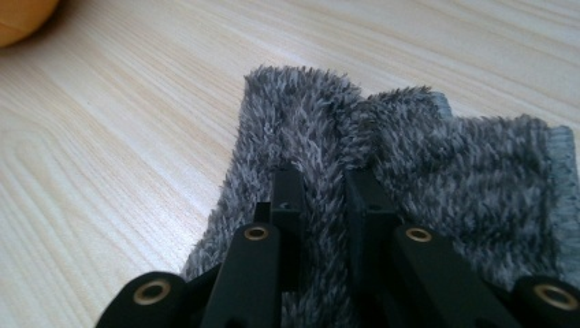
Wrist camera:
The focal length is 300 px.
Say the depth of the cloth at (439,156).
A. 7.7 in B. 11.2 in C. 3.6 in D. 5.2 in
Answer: C
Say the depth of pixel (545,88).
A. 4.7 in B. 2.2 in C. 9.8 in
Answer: A
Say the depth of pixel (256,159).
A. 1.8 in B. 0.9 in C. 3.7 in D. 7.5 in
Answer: C
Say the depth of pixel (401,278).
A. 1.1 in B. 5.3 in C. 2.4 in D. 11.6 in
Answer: C
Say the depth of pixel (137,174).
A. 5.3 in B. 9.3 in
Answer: A
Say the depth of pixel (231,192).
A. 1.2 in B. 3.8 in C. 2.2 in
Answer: B
